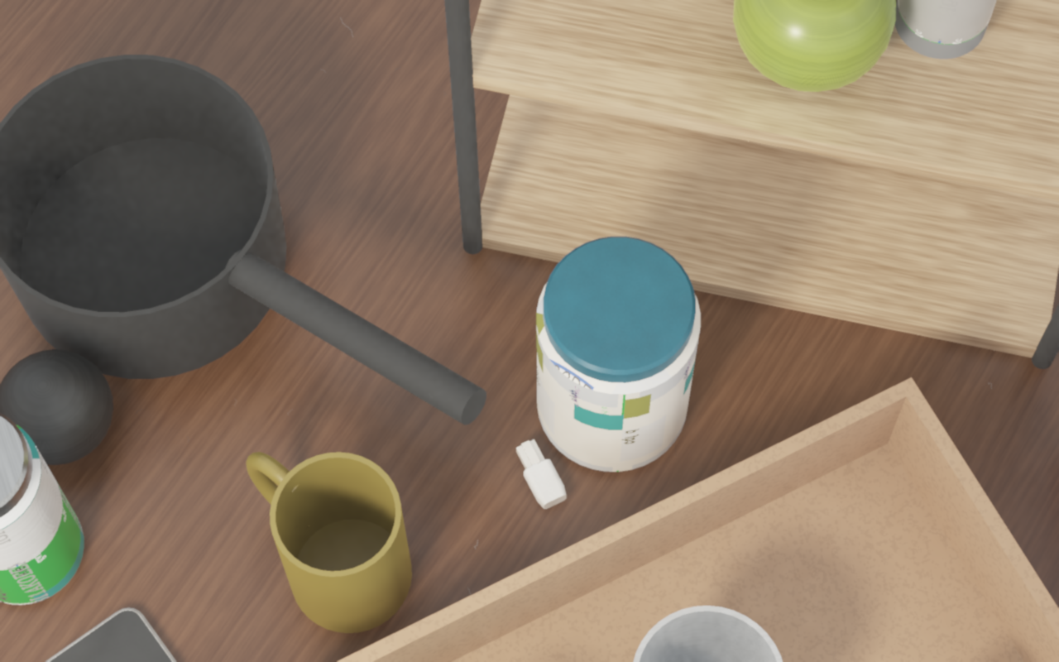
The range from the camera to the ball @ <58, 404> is 1.24 m.
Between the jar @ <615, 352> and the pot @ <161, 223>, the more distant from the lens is the pot.
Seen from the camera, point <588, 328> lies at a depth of 1.17 m.
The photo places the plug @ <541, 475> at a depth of 1.28 m.
